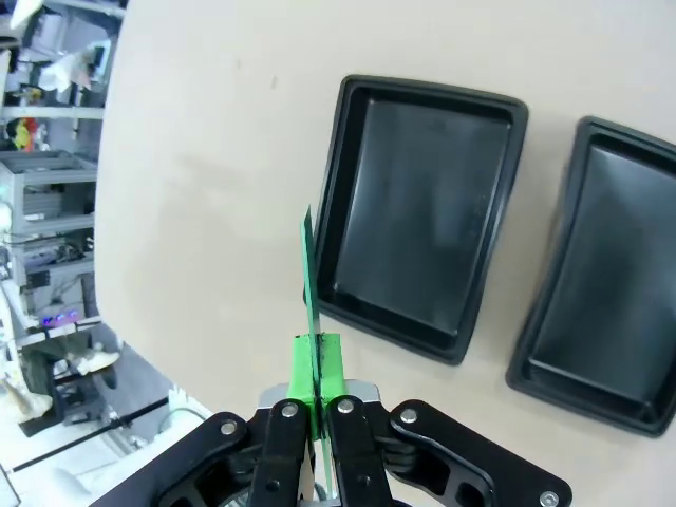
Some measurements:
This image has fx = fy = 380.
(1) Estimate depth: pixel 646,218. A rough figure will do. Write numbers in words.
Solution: twenty centimetres
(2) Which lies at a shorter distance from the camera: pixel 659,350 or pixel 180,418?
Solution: pixel 659,350
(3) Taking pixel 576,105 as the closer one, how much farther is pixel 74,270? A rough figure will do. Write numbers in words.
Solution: one hundred sixty-eight centimetres
